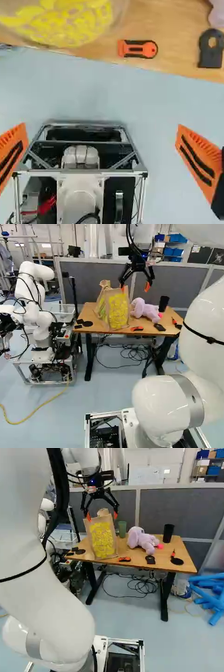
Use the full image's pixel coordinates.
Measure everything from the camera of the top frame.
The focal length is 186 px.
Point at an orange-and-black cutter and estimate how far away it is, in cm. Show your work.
Pixel: (138, 50)
Edge pixels: (117, 49), (157, 49)
Span in the image = 157 − 117 = 40 px
Actual span ≈ 10.6 cm
Distance from the camera = focal length × actual span / span in the image = 186 × 10.6 / 40 = 49.3 cm
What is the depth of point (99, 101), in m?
1.27
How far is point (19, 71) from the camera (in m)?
1.20
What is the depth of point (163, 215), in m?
1.49
